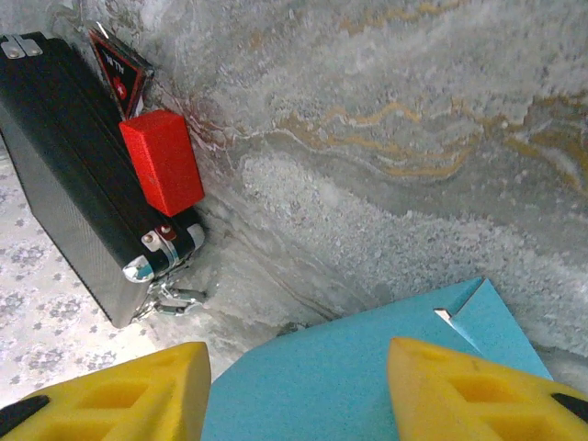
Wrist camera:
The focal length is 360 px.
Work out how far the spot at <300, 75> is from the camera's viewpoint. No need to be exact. I'd say 14 centimeters.
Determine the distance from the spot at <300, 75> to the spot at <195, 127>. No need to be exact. Estimated: 10 centimeters.
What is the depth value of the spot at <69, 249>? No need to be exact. The camera is 39 centimeters from the spot at <69, 249>.
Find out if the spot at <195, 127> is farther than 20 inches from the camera No
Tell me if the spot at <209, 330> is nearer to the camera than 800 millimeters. Yes
